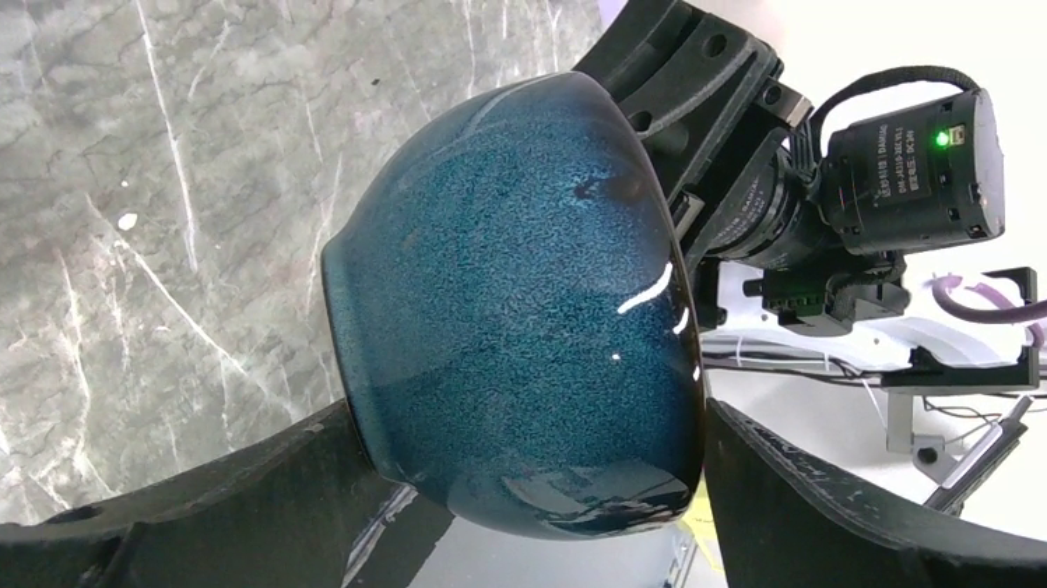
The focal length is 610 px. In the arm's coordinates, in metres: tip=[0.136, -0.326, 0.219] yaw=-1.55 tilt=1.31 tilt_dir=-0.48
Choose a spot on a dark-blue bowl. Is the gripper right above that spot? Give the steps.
Dark-blue bowl: pixel (515, 331)
Where the gripper would land: (123, 405)
Offset right in the image ≈ -0.038 m (measured parallel to the ground, though from here the point appears right of the landing spot)
Offset up in the image ≈ 0.014 m
Image right, in the arm's axes = (cos(yaw), sin(yaw)) = (cos(-1.55), sin(-1.55)) = (0.021, -1.000)
Image up, in the arm's axes = (-sin(yaw), cos(yaw)) = (1.000, 0.021)
Move = offset right × image right + offset up × image up = -0.038 × (0.021, -1.000) + 0.014 × (1.000, 0.021) = (0.013, 0.038) m
Goal = tip + move = (0.136, -0.326) + (0.013, 0.038) = (0.149, -0.288) m
Length of the move = √(0.013² + 0.038²) = 0.040 m
Lined up (within 0.02 m)? 0.040 ≥ 0.02, so no
